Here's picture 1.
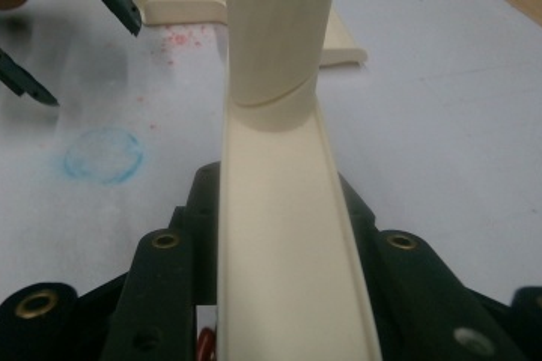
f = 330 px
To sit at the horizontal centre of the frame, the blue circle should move right.
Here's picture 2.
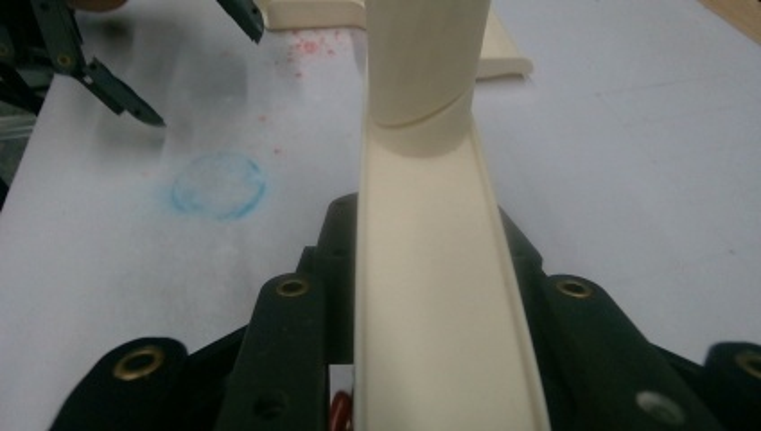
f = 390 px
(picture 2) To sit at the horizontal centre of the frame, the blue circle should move right.
